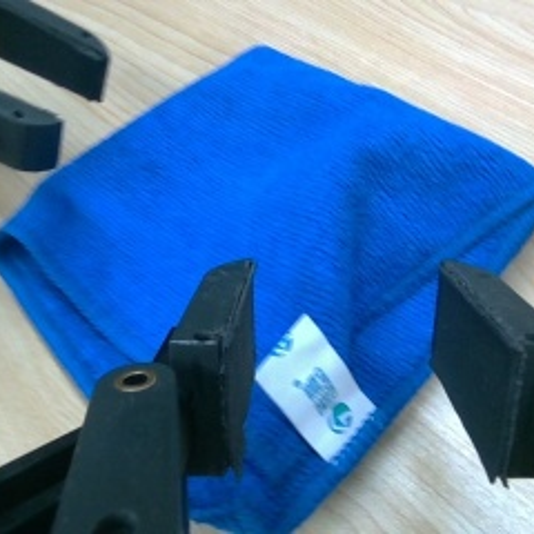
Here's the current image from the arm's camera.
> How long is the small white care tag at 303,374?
1.3 inches
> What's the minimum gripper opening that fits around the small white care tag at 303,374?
0.9 inches
